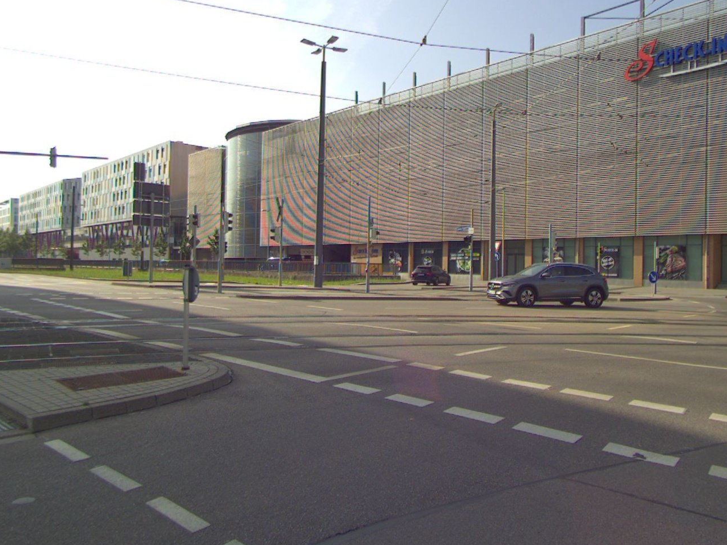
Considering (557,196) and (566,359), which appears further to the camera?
(557,196)

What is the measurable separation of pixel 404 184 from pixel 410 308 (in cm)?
5673

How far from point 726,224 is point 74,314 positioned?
165ft

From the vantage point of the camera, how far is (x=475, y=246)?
6489 centimetres

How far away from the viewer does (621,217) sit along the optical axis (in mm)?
53143

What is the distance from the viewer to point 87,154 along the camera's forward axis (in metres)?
23.9

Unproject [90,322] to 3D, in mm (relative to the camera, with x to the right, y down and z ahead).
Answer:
(-5713, 1013, 11277)

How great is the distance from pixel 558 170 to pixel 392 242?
2341cm

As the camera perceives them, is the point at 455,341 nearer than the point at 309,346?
No

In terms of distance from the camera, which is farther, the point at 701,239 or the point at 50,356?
the point at 701,239

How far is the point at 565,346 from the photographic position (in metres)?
9.58

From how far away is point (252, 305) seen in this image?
1573cm

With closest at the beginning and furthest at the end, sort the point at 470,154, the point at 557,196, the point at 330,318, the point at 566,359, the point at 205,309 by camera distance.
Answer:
the point at 566,359 < the point at 330,318 < the point at 205,309 < the point at 557,196 < the point at 470,154

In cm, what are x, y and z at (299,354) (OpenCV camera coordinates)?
(-93, 113, 798)

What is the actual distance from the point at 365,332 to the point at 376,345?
1.44m

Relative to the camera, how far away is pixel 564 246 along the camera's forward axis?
57.8 meters

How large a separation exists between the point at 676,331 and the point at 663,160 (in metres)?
44.5

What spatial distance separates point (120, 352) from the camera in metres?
7.64

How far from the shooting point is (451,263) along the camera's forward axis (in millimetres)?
66983

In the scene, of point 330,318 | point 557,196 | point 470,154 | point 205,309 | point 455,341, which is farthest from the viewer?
point 470,154

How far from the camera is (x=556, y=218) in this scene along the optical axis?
5746 centimetres

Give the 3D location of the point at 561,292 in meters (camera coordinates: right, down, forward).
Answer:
(7.17, 0.67, 21.03)

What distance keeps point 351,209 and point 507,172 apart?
970 inches
